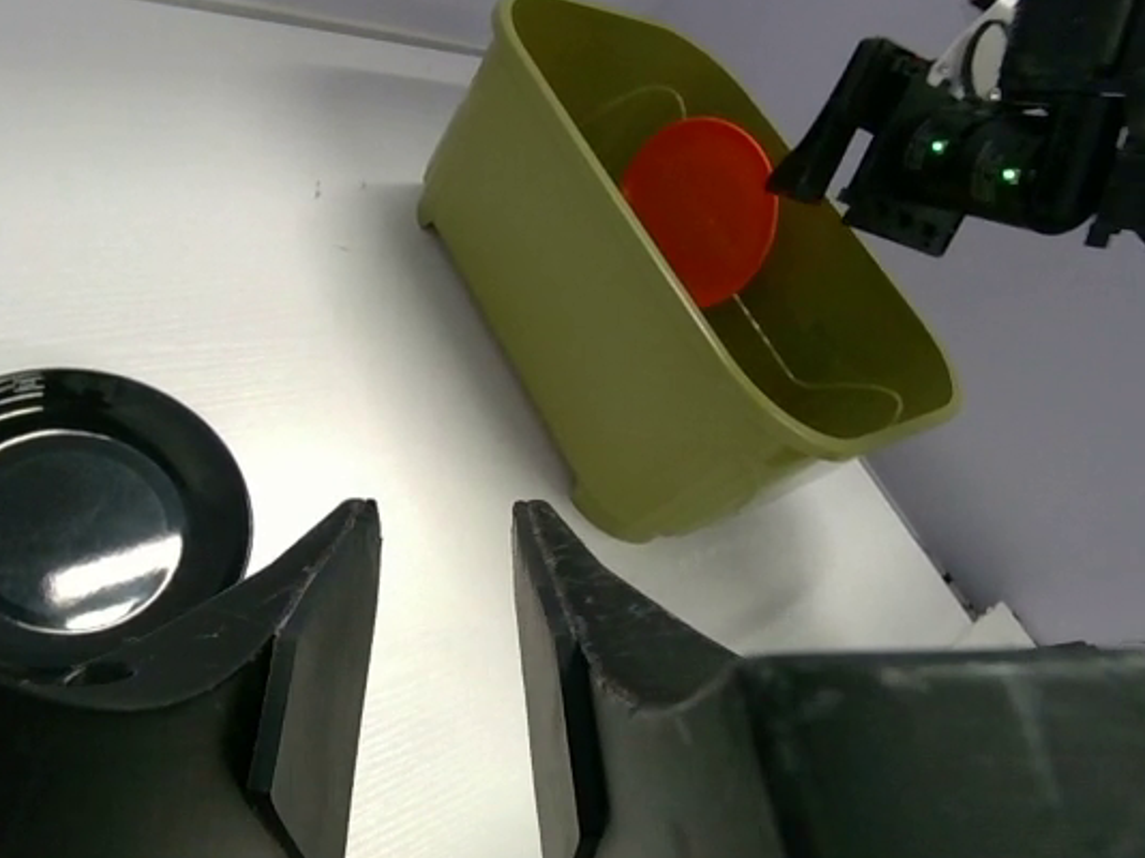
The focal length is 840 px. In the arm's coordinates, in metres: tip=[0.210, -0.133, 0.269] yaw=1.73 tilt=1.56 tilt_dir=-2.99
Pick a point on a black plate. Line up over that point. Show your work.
Black plate: pixel (52, 511)
Where the gripper would land: (132, 821)
Offset right in the picture ≈ -0.064 m
Offset up in the picture ≈ 0.118 m
Picture right, in the arm's axes = (cos(yaw), sin(yaw)) = (cos(1.73), sin(1.73)) = (-0.159, 0.987)
Picture up, in the arm's axes = (-sin(yaw), cos(yaw)) = (-0.987, -0.159)
Move = offset right × picture right + offset up × picture up = -0.064 × (-0.159, 0.987) + 0.118 × (-0.987, -0.159) = (-0.106, -0.082) m
Target = tip + move = (0.210, -0.133) + (-0.106, -0.082) = (0.104, -0.215) m
Distance to move = √((-0.106)² + (-0.082)²) = 0.134 m
Lined up before moving (within 0.02 m)? 0.134 ≥ 0.02, so no
